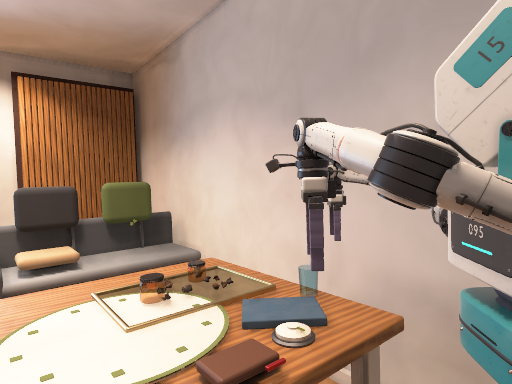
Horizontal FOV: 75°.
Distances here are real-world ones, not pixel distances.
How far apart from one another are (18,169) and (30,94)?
833 millimetres

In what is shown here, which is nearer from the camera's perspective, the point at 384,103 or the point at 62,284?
the point at 384,103

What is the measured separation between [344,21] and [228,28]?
117.9cm

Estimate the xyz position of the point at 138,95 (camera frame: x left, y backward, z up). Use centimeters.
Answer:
(153.3, -432.0, 125.9)

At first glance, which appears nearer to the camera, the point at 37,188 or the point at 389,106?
the point at 389,106

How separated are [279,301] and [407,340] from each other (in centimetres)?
90.1

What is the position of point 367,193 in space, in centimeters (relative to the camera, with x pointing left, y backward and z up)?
(-59.6, -177.1, -0.8)

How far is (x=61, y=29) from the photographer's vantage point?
312.9cm

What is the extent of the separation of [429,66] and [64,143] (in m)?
3.750

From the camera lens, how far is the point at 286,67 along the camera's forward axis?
2.198 meters

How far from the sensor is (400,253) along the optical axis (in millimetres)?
1644

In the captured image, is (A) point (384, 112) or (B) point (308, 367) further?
(A) point (384, 112)

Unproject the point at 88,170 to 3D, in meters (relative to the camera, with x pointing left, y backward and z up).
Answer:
(1.994, -3.943, 0.256)

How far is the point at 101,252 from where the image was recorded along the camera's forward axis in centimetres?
324.6

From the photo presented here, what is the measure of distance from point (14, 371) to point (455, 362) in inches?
64.74

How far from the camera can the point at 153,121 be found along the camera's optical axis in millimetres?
3976

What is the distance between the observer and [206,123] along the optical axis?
3.026 metres

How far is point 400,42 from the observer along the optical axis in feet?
5.228

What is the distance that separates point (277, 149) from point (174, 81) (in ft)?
5.851

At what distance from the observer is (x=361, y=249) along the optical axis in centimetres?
181.7

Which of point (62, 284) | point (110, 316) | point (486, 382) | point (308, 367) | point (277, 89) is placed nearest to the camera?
point (308, 367)

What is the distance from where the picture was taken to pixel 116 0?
8.746ft

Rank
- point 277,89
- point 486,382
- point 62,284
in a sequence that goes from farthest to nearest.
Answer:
point 62,284, point 277,89, point 486,382
